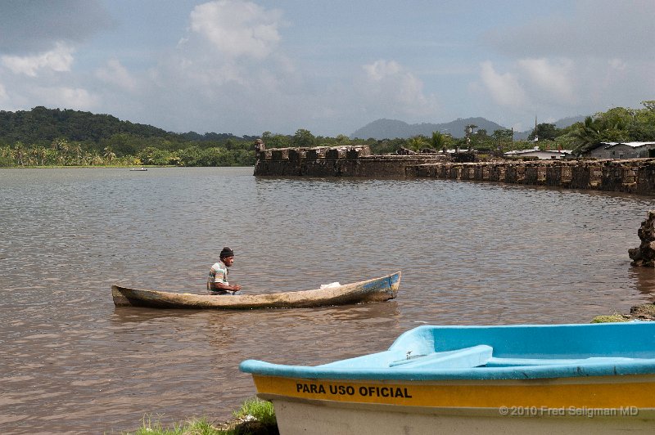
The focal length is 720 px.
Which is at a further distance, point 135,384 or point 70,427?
point 135,384

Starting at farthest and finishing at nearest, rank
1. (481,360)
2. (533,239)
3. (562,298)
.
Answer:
(533,239), (562,298), (481,360)

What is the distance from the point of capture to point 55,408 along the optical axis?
355 inches

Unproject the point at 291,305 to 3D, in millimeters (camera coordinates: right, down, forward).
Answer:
(-735, 1774, 14461)

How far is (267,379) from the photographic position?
6066 mm

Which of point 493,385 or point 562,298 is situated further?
point 562,298

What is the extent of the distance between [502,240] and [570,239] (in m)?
2.45

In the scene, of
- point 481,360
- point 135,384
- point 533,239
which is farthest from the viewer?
point 533,239

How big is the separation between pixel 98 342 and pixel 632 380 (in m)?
9.62

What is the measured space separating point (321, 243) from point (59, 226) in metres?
16.0

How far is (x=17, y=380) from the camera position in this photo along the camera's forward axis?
33.6 ft

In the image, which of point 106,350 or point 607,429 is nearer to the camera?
point 607,429

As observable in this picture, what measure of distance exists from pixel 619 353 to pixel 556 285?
1057 centimetres

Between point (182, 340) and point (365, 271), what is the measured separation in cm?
854

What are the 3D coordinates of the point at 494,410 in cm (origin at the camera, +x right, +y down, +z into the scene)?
(129, 149, 551)

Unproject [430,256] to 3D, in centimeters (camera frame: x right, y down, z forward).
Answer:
(329, 125, 2298)

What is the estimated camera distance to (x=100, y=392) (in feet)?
31.5

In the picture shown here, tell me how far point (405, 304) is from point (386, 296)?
0.48 meters

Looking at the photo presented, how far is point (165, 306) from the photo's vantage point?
14398mm

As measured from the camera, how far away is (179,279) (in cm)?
1914

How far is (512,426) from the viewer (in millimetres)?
5523

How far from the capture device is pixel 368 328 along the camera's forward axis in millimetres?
13062

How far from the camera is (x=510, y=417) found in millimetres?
5496
